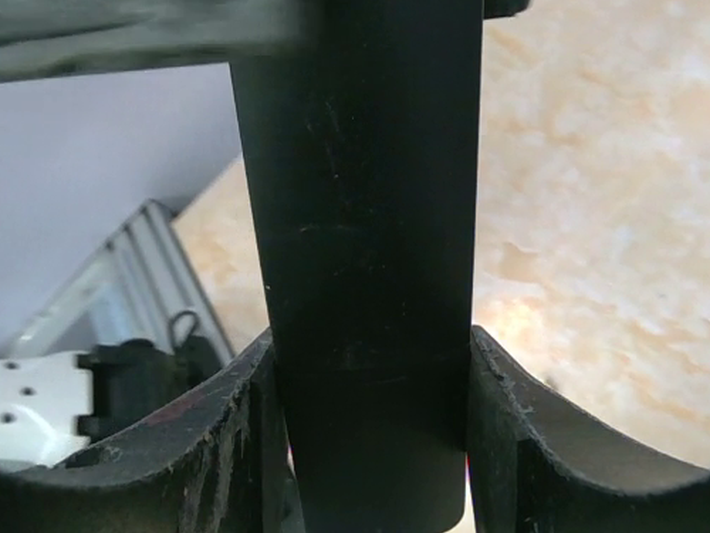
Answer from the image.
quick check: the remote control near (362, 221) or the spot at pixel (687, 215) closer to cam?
The remote control near (362, 221) is in front.
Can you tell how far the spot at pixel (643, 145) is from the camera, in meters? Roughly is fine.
It's about 0.44 m away.
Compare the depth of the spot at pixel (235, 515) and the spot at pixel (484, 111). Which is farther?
Probably the spot at pixel (484, 111).
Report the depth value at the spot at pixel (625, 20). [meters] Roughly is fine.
It's about 0.49 m away.
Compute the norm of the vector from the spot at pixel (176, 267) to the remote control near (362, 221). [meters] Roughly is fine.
Somewhere around 0.59 m.
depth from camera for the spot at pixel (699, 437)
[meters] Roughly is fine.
0.36 m.
